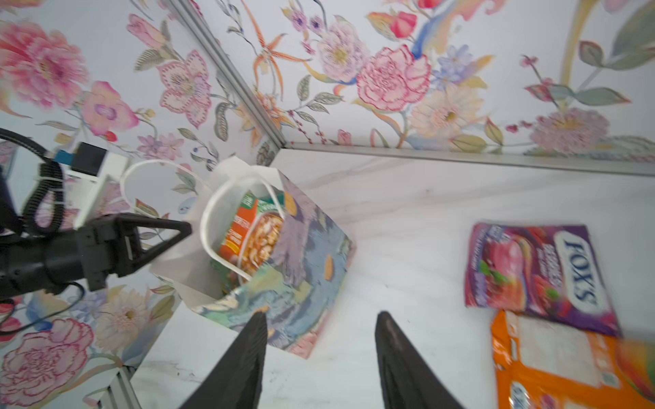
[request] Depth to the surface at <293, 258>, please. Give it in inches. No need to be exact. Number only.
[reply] 10
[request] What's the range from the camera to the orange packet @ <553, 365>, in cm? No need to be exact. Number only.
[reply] 26
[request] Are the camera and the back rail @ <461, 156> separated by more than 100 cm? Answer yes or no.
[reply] no
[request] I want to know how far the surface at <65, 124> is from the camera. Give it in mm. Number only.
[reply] 447
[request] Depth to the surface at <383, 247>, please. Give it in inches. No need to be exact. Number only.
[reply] 18
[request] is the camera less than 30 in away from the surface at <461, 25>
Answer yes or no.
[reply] yes
